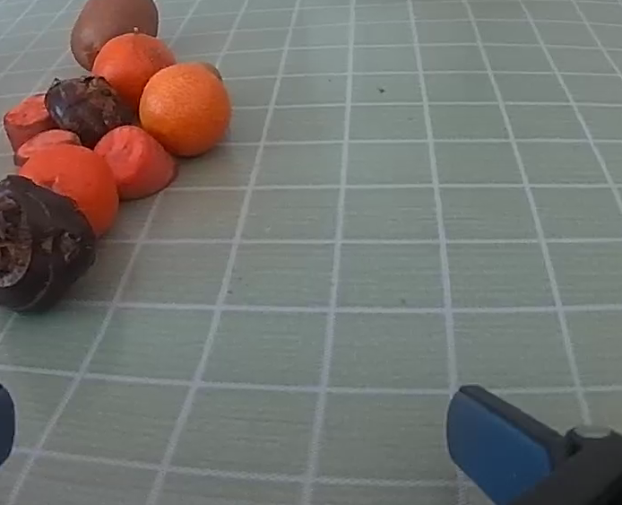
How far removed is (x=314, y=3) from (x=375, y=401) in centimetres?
30.6

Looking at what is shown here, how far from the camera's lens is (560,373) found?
17.8cm

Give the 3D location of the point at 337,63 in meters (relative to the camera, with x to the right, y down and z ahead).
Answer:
(0.015, -0.098, 0.338)

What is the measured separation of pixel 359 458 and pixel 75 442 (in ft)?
0.251

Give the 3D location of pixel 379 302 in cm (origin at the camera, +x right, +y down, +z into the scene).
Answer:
(2.1, 1.6, 20.6)

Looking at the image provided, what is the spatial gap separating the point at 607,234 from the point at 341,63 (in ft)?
0.567

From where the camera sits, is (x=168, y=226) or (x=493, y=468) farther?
(x=168, y=226)

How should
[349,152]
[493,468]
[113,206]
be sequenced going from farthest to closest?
[349,152] → [113,206] → [493,468]

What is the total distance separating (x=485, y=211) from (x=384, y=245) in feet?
0.137

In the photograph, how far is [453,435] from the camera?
4.98 inches

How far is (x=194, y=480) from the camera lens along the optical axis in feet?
0.525

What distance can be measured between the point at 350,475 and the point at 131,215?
0.458ft

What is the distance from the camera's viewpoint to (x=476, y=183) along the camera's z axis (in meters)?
0.250

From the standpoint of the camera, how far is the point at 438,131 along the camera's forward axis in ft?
0.920

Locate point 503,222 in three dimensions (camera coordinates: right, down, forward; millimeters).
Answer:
(69, -10, 232)

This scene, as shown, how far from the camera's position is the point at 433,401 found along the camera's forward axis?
0.175 meters

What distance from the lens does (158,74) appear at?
0.266 metres

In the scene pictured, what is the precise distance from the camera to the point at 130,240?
239 millimetres

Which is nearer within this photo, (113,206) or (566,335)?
(566,335)

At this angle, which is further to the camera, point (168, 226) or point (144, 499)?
point (168, 226)

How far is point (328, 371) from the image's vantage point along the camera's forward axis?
18.6cm

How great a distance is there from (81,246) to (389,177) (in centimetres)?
12.0

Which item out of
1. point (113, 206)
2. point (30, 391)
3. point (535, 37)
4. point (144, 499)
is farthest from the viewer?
point (535, 37)
